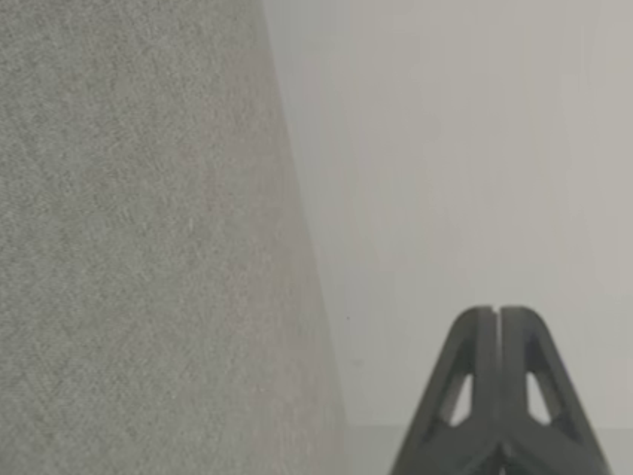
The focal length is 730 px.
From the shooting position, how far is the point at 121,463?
24.3cm

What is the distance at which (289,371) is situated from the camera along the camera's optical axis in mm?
367

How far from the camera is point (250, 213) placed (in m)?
0.333

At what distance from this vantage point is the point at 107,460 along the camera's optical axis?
0.238 meters

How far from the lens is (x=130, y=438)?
247mm

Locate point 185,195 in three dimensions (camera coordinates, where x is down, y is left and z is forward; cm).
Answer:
(-1.5, 4.5, 27.9)

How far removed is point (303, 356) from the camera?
0.385m

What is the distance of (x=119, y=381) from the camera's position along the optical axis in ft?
0.795

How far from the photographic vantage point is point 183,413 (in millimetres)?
274

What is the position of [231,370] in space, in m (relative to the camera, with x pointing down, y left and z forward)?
(0.052, 0.032, 0.308)

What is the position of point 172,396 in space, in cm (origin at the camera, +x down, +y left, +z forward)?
(5.3, 4.7, 26.7)

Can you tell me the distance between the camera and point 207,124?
0.972 ft
